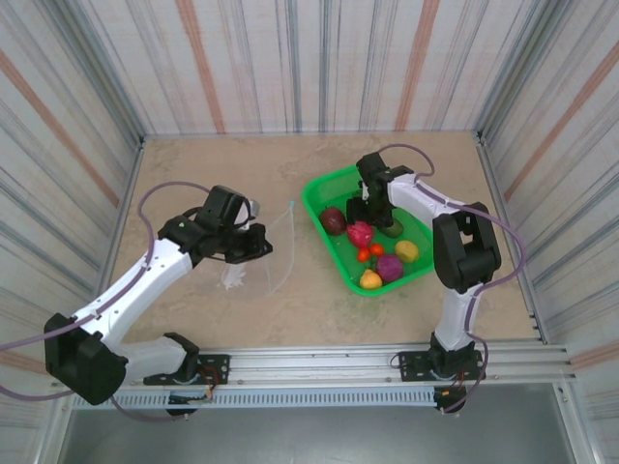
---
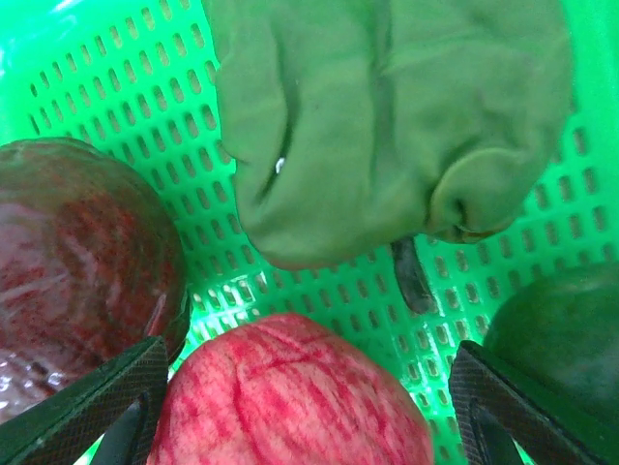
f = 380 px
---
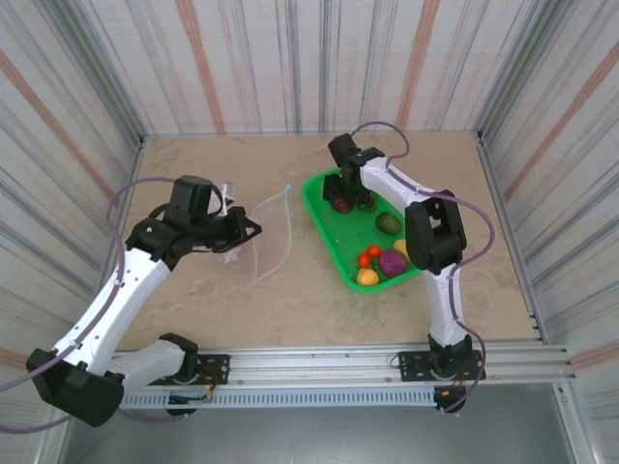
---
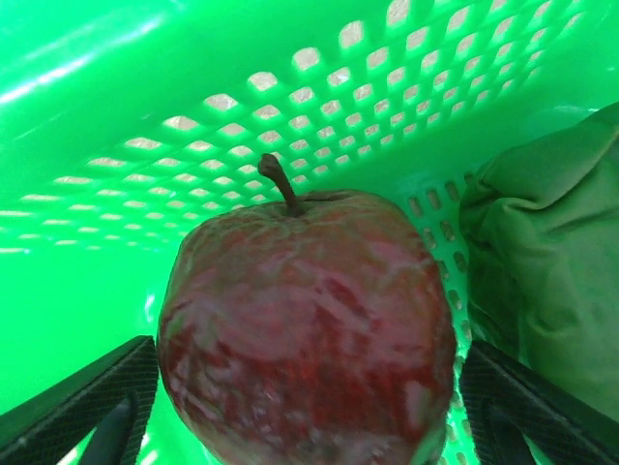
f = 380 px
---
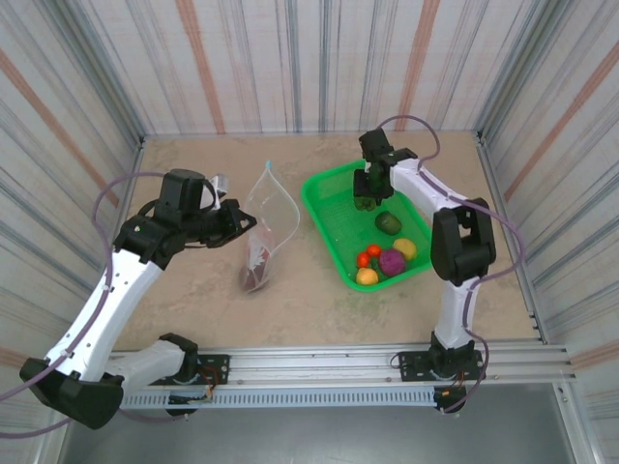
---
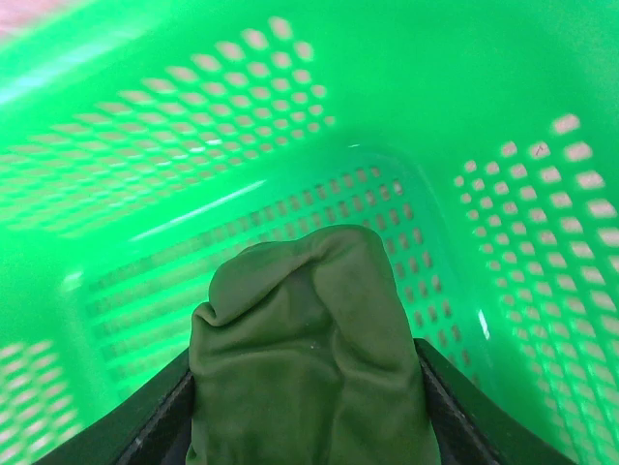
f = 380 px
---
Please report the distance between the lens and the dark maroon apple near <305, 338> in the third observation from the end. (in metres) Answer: 0.074 metres
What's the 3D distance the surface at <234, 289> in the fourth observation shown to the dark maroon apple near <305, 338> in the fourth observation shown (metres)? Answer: 0.018 metres
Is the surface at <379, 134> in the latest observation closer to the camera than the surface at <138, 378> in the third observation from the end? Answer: nope
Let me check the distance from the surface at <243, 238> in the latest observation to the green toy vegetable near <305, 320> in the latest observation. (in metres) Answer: 0.092 metres
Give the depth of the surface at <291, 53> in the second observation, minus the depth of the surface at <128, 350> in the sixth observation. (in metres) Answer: -0.088 metres
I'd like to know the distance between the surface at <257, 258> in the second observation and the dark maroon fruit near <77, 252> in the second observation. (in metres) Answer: 0.058 metres
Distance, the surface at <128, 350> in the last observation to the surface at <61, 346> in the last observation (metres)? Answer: 0.031 metres
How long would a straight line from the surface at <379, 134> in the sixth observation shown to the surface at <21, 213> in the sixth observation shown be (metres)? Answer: 0.139 metres
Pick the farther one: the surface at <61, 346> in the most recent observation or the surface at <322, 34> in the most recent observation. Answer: the surface at <61, 346> in the most recent observation
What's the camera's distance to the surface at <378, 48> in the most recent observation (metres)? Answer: 0.102 metres
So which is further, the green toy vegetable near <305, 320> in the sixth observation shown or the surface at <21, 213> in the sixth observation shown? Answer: the surface at <21, 213> in the sixth observation shown
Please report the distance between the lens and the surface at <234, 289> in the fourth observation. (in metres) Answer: 0.078 metres
